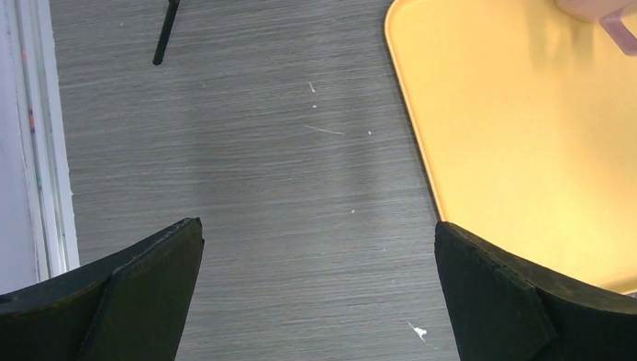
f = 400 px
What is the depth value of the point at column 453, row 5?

approx. 35.0 cm

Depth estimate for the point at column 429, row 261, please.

approx. 36.2 cm

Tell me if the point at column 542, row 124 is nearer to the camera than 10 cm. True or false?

false

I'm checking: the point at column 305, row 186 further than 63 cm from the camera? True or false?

false

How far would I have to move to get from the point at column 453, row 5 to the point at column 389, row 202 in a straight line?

approx. 18.6 cm

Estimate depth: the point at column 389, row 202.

approx. 36.3 cm

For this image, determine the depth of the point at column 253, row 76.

approx. 36.8 cm

